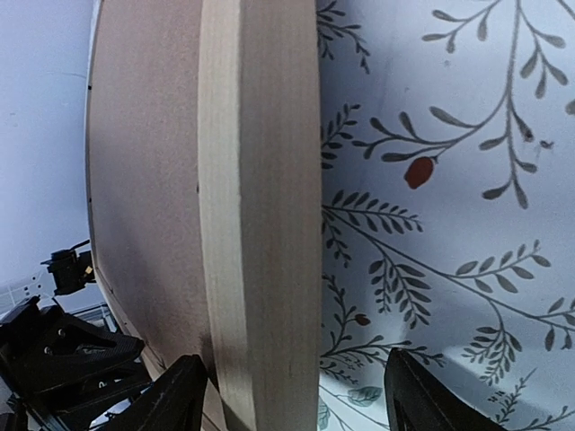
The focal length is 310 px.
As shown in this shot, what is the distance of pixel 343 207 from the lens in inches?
4.29

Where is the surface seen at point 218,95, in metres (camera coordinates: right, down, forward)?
(-0.016, -0.027, 0.065)

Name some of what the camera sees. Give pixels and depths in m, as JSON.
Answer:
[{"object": "rail", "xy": [261, 180], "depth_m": 0.065}]

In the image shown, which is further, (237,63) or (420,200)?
(420,200)

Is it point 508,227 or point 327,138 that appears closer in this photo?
point 508,227

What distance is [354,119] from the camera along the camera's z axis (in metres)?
0.098

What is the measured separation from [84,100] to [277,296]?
81.9 centimetres

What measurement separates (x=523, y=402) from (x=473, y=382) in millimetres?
20

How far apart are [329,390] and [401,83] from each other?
5.40 inches

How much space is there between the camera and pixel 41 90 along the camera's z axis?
1.756 feet

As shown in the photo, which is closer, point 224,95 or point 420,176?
point 224,95

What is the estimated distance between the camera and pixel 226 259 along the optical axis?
0.068 meters

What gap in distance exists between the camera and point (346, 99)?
9.9 centimetres

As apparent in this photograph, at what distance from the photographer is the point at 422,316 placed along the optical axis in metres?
0.092

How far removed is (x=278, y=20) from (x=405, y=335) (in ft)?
0.346

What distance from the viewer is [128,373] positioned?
15.2 cm

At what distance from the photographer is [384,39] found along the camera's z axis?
0.271 ft

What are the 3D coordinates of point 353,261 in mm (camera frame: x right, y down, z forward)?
(24, 17, 110)
